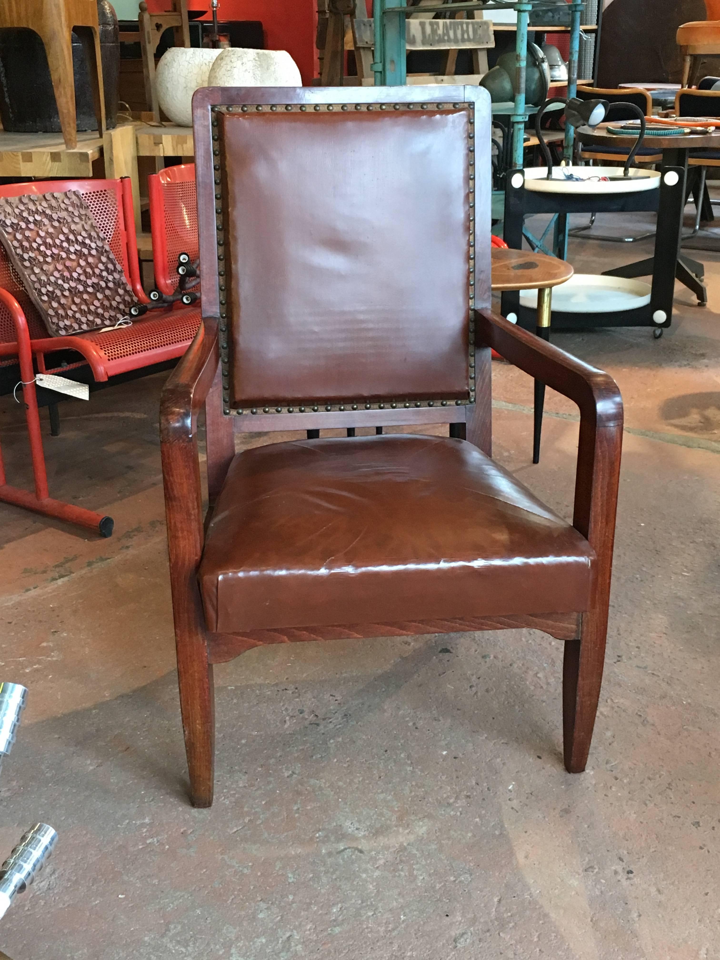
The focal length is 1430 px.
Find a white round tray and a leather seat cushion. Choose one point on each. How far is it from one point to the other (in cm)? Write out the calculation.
White round tray: pixel (590, 182), depth ~ 379.1 cm
Leather seat cushion: pixel (383, 538), depth ~ 215.2 cm
Offset across the image ~ 104.9 cm
Depth offset = 379.1 - 215.2 = 163.9 cm
Straight-line distance = sqrt(offset across the image**2 + depth offset**2) = sqrt(104.9**2 + 163.9**2) = 194.6 cm
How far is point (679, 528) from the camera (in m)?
2.99
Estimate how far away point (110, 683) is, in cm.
252.7
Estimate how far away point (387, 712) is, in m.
2.46
